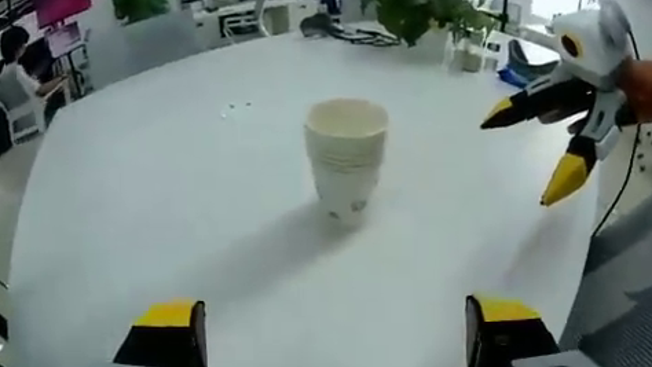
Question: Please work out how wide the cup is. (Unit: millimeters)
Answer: Close to 60 mm.

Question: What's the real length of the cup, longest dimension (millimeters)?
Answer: around 115 mm

